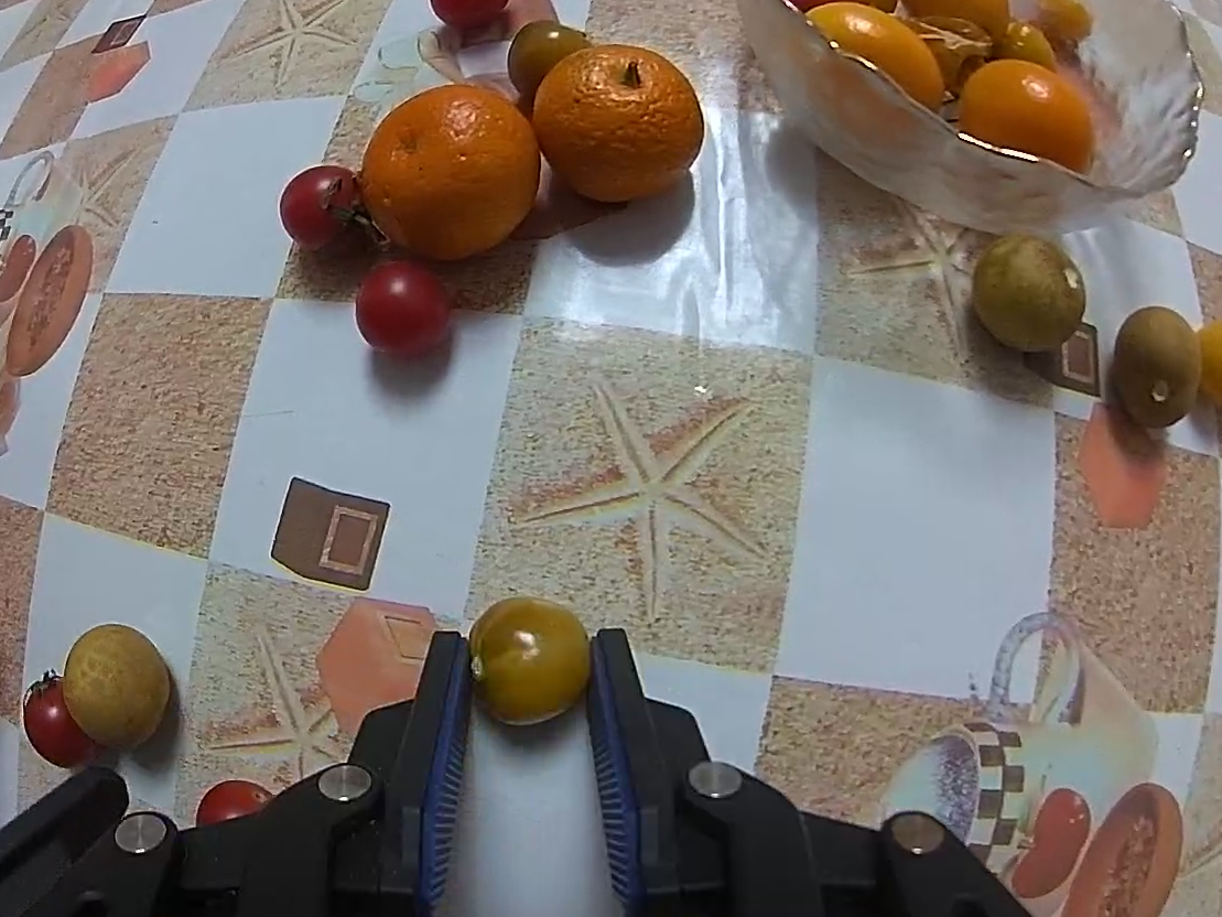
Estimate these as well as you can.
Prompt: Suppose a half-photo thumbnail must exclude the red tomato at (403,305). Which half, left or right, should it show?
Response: right

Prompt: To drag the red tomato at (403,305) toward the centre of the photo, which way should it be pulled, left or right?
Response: right

